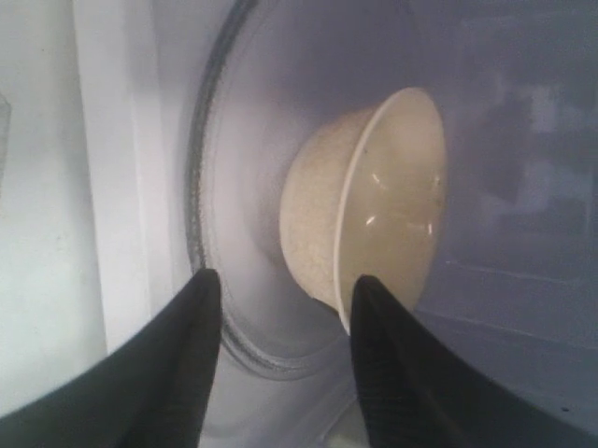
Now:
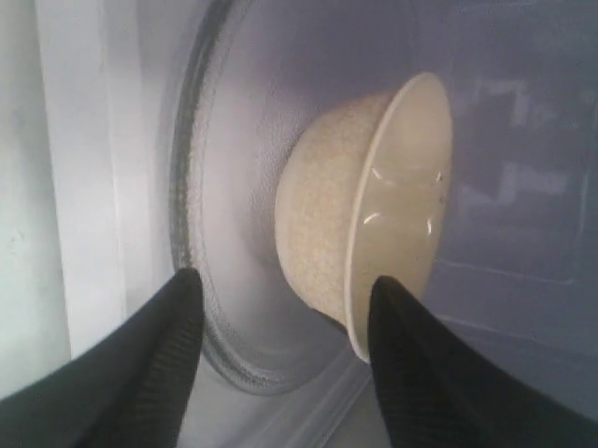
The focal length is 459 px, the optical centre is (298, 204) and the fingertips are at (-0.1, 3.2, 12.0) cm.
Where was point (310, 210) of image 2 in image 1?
[306, 210]
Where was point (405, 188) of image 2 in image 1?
[401, 191]
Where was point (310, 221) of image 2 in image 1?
[306, 220]
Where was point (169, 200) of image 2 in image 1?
[185, 202]
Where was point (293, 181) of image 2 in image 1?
[294, 184]
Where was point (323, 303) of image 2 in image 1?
[319, 291]
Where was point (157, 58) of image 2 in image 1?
[173, 82]
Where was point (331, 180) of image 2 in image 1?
[322, 183]
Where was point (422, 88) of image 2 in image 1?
[406, 100]
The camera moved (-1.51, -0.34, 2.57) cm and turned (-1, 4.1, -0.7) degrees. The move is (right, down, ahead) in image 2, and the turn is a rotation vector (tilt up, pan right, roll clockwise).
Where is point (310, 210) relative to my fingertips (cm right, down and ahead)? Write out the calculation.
Match in image 1: (306, 210)
Lens distortion: small
Without the rotation = (306, 210) rotated by (1, -4.1, 0.7) degrees = (273, 202)
Parallax in x = 273 - 310 = -37 px
Pixels from centre = 273 - 298 = -25 px
Depth = (focal length · move right - pixels from centre · move ahead) / parallax = (459 · (-1.51) - (-25) · 2.57) / (-37) = (-693.09 - (-64.25)) / (-37) = -628.84 / (-37) = 17.0 cm
Right of the camera = (x - centre x) · depth / focal length = (310 - 298) · 17.0 / 459 = 0.4 cm
Down from the camera = (y - centre y) · depth / focal length = (210 - 204) · 17.0 / 459 = 0.2 cm
From the fingertips = (right, down, depth) - fingertips = (0.4, 0.2, 17.0) - (-0.1, 3.2, 12.0) = (0.5, -3.0, 5.0) cm
Is that point where the fingertips would close? no
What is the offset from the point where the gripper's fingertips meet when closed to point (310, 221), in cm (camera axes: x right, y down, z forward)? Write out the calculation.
Match in image 1: (306, 220)
Lens distortion: small
Without the rotation = (306, 220) rotated by (1, -4.1, 0.7) degrees = (273, 212)
Parallax in x = 273 - 310 = -37 px
Pixels from centre = 273 - 298 = -25 px
Depth = (focal length · move right - pixels from centre · move ahead) / parallax = (459 · (-1.51) - (-25) · 2.57) / (-37) = (-693.09 - (-64.25)) / (-37) = -628.84 / (-37) = 17.0 cm
Right of the camera = (x - centre x) · depth / focal length = (310 - 298) · 17.0 / 459 = 0.4 cm
Down from the camera = (y - centre y) · depth / focal length = (221 - 204) · 17.0 / 459 = 0.6 cm
From the fingertips = (right, down, depth) - fingertips = (0.4, 0.6, 17.0) - (-0.1, 3.2, 12.0) = (0.5, -2.6, 5.0) cm
Is that point where the fingertips would close? no
